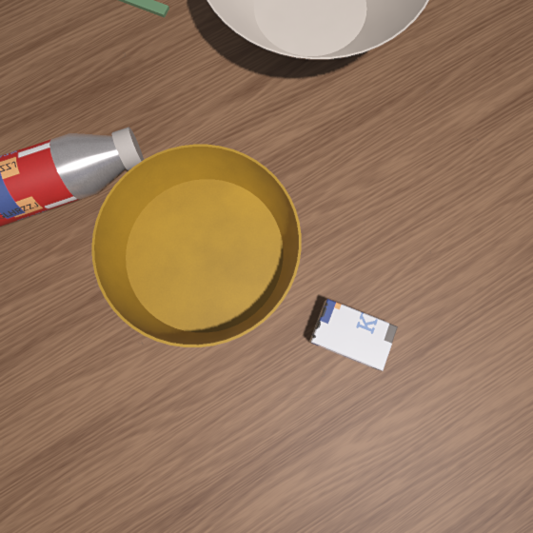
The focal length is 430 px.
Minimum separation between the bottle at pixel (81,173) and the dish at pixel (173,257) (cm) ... 0.9
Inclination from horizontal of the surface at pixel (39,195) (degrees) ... 58
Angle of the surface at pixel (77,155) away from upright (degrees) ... 66
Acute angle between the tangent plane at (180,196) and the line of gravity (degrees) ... 90
